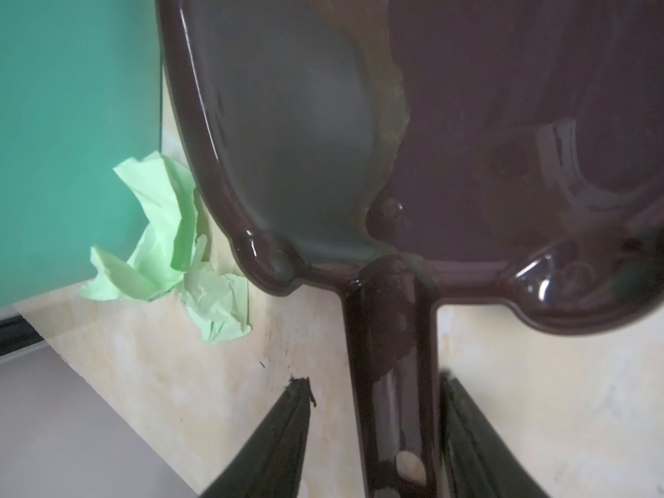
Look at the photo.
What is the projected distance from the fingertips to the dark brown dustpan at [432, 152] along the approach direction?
2.0cm.
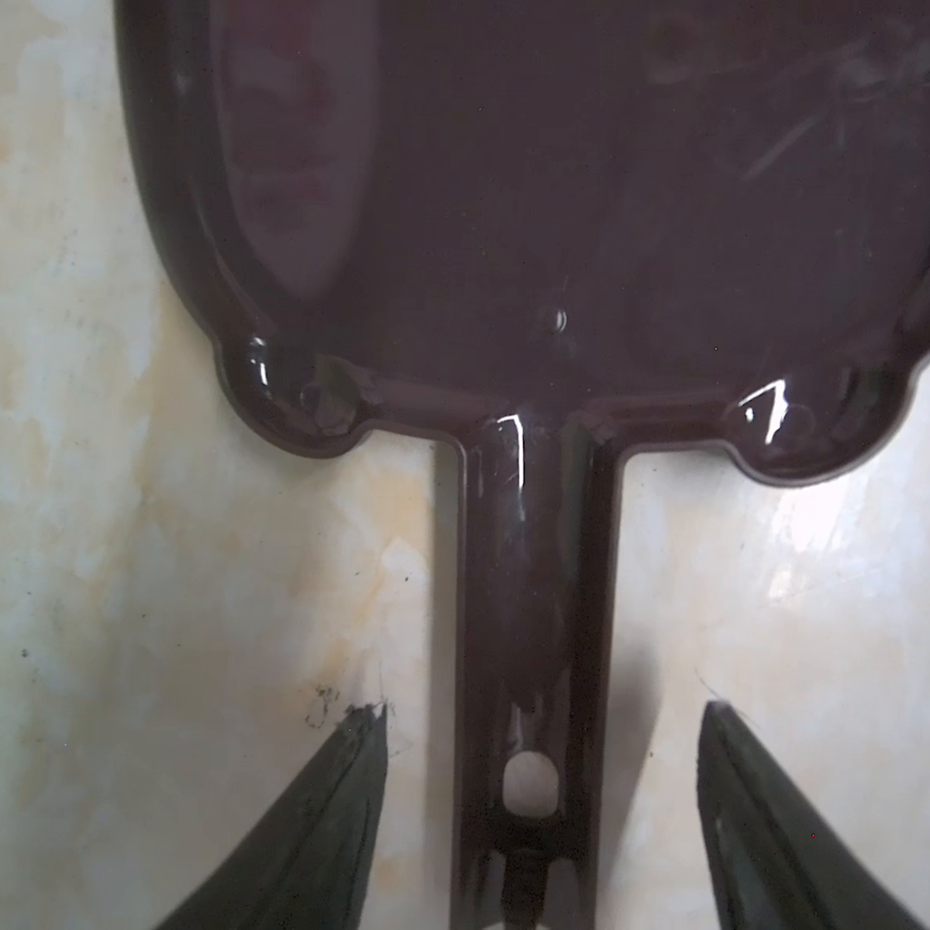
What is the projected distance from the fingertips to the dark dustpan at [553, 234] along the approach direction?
5.1cm.
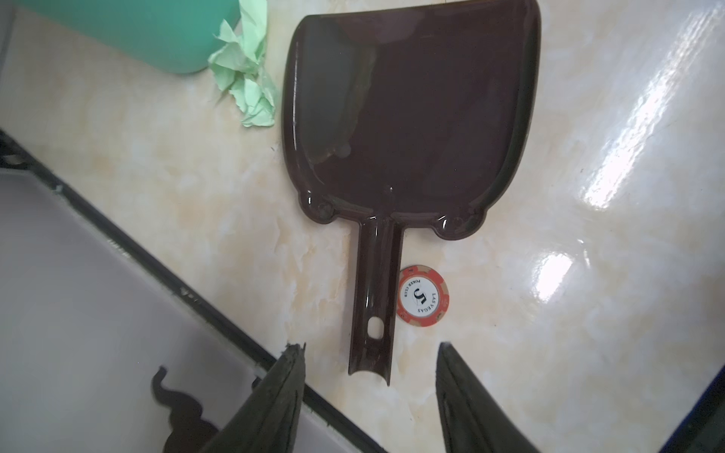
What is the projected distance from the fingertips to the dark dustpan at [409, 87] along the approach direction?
13.1cm.
